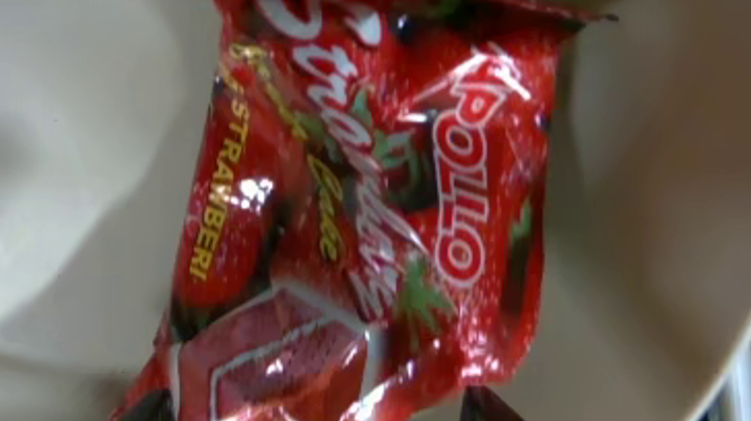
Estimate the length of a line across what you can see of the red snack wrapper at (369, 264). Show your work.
True span ≈ 5.3 cm
Edges: (182, 239), (540, 287)
Span in pixels = √((540 - 182)² + (287 - 239)²) = 361 px
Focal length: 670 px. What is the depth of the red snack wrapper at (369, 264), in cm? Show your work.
Distance from the camera = focal length · true span / span in pixels = 670 · 5.3 / 361 = 9.8 cm
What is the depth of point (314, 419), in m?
0.099
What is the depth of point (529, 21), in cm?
7.8
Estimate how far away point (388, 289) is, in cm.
9.0
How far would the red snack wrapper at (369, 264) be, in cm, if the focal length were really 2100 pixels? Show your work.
Distance from the camera = focal length · true span / span in pixels = 2100 · 5.3 / 361 = 30.8 cm
